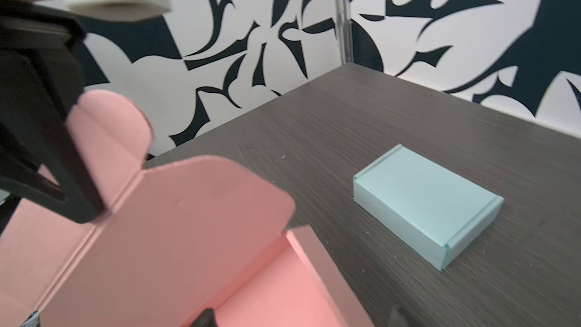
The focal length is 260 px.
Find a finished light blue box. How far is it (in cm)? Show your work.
Pixel: (431, 206)
Edges: (394, 233), (447, 169)
Apparent size = sqrt((447 - 394)**2 + (233 - 169)**2) = 83 px
True size ~ 11.0 cm
Distance = focal length * true size / apparent size = 260 * 11.0 / 83 = 34.5 cm
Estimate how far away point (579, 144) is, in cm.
39.5
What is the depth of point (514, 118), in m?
0.468
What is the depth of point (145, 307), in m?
0.178
